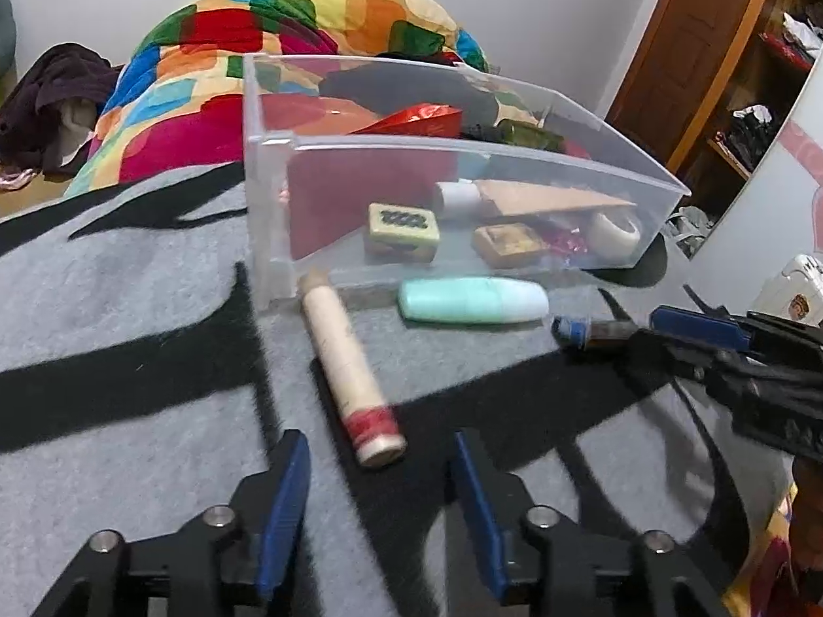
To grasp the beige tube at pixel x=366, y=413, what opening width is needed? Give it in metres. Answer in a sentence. Width-wise, the beige tube at pixel x=366, y=413 comes in at 0.015m.
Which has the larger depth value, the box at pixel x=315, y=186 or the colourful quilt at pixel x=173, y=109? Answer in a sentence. When the box at pixel x=315, y=186 and the colourful quilt at pixel x=173, y=109 are compared by camera distance, the farther is the colourful quilt.
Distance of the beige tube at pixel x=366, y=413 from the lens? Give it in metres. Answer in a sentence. Measured from the camera, the beige tube at pixel x=366, y=413 is 0.126m away.
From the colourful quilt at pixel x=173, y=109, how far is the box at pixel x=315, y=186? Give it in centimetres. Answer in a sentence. The actual distance between the colourful quilt at pixel x=173, y=109 and the box at pixel x=315, y=186 is close to 46.6cm.
